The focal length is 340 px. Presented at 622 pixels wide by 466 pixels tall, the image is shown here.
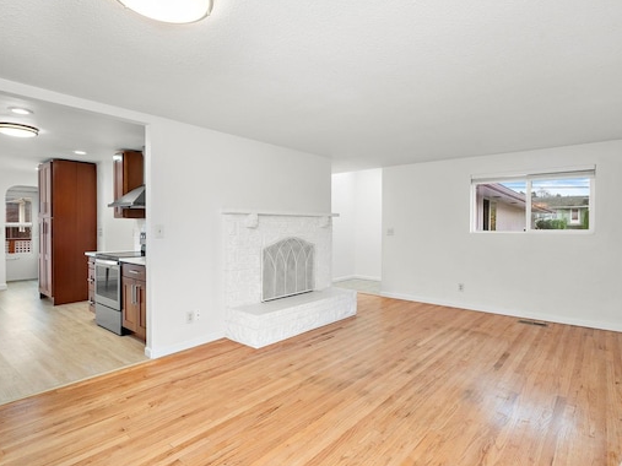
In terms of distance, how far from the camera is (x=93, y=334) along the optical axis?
411cm

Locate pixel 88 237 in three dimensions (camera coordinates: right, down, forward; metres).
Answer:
(-3.84, 0.07, 5.97)

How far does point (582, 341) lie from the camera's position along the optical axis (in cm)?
375

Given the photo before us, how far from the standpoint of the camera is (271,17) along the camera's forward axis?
5.59ft

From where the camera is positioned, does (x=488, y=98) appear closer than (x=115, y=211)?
Yes

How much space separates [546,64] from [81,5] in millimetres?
2690

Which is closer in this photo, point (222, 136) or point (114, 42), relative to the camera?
point (114, 42)

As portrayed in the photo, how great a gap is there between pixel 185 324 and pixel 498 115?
377 centimetres

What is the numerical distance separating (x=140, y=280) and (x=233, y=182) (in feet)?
4.90

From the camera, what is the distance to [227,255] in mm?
3920

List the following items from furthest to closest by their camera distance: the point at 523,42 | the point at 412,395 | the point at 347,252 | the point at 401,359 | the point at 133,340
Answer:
the point at 347,252
the point at 133,340
the point at 401,359
the point at 412,395
the point at 523,42

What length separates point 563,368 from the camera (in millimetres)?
3068

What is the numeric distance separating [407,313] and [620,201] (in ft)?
9.78

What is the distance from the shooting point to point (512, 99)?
2808 mm

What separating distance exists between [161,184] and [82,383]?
6.05 ft

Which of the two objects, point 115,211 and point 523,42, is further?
point 115,211

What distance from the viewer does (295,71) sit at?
2.32 meters

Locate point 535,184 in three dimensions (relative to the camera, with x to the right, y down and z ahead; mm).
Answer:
(3209, -695, 4780)

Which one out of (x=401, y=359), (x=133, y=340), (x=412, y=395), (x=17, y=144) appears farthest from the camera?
(x=17, y=144)

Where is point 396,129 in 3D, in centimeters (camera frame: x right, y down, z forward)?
(95, -115, 373)

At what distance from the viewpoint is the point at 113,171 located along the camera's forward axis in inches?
220

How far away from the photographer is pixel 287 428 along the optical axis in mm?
2199

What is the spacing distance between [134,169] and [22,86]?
226 cm
